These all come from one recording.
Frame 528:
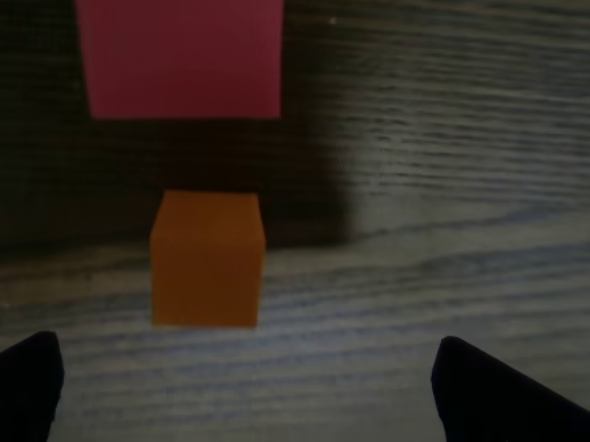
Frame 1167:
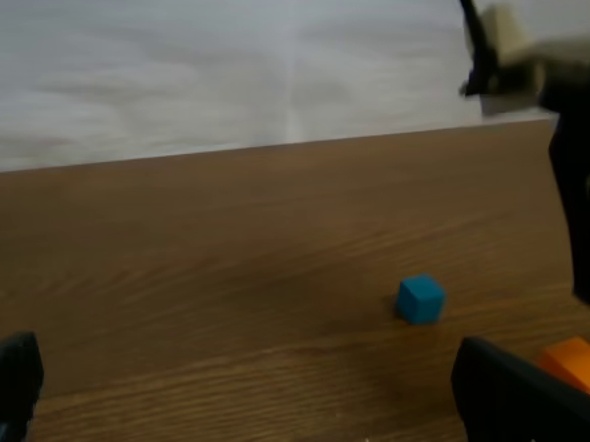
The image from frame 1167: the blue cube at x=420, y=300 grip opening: 38 mm
